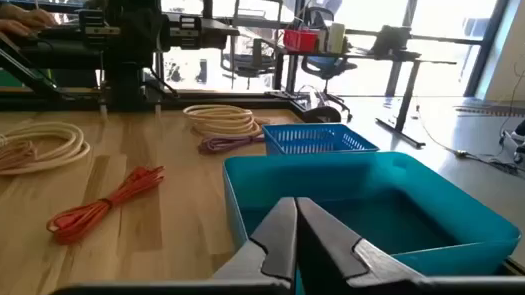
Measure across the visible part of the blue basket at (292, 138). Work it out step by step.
Physical size ≈ 15.1 cm
Edge pixels: (265, 139), (361, 137)
Size in the image = √((361 - 265)² + (139 - 137)²) = 96 px
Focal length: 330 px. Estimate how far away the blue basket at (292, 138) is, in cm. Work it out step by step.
Depth = focal length · physical size / size in the image = 330 · 15.1 / 96 = 51.9 cm
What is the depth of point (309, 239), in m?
0.08
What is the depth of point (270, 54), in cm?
310.8
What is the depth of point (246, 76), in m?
3.27
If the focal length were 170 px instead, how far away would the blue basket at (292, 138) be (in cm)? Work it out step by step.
Depth = focal length · physical size / size in the image = 170 · 15.1 / 96 = 26.7 cm
